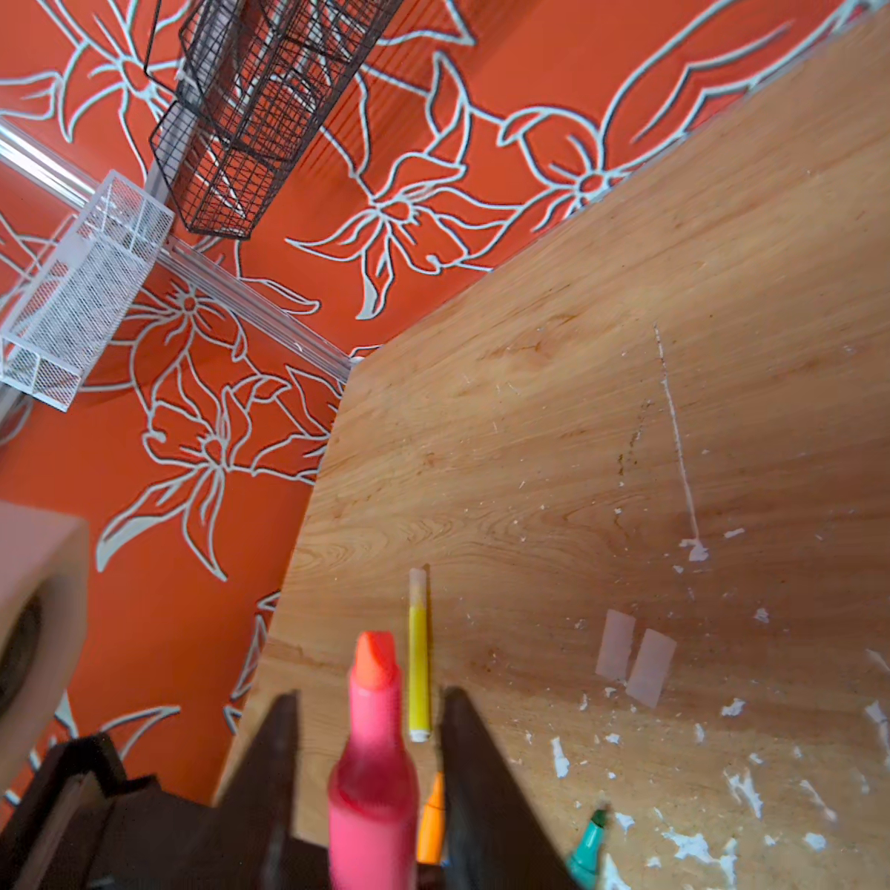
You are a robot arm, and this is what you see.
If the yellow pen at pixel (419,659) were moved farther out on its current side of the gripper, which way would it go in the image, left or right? Right
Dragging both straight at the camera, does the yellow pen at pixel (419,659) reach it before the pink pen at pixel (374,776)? No
